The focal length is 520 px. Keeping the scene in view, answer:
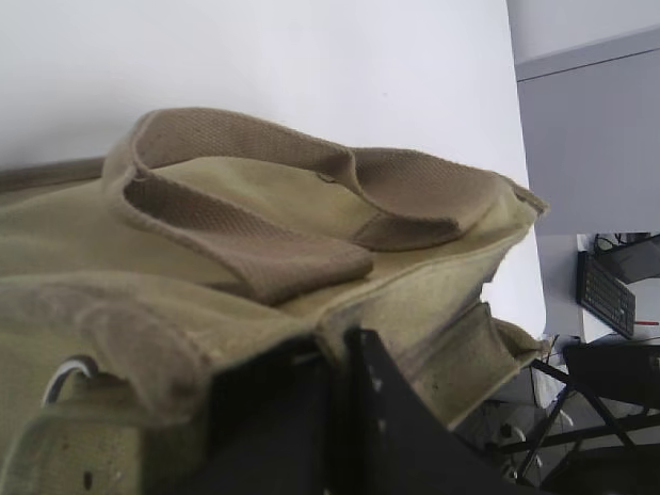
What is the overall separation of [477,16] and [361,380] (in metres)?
0.565

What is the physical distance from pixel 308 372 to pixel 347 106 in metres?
0.347

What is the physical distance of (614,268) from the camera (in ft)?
4.128

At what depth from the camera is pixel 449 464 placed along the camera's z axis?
0.070 meters

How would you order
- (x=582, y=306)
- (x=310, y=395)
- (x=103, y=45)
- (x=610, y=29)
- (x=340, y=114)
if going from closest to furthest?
(x=310, y=395) < (x=103, y=45) < (x=340, y=114) < (x=610, y=29) < (x=582, y=306)

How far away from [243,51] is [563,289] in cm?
104.9

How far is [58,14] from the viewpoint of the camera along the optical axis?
0.860ft

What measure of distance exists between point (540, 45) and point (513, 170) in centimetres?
17.0

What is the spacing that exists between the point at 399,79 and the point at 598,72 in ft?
1.517

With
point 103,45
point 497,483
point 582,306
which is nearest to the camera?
point 497,483

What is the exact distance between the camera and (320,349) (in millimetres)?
103

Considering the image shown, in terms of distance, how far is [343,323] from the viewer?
0.360ft

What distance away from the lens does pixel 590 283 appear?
46.29 inches

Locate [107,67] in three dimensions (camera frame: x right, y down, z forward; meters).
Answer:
(-0.119, -0.096, 0.280)

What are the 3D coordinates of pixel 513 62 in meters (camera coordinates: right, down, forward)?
(0.220, -0.222, 0.627)

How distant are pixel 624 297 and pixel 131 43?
1.366 meters

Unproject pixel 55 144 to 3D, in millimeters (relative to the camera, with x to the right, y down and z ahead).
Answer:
(-137, -51, 262)

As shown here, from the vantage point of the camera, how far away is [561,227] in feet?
2.995

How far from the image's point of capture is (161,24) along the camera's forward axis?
0.301m

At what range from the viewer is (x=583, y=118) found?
0.808m

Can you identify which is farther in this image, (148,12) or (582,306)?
(582,306)

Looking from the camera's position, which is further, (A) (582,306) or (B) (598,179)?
(A) (582,306)
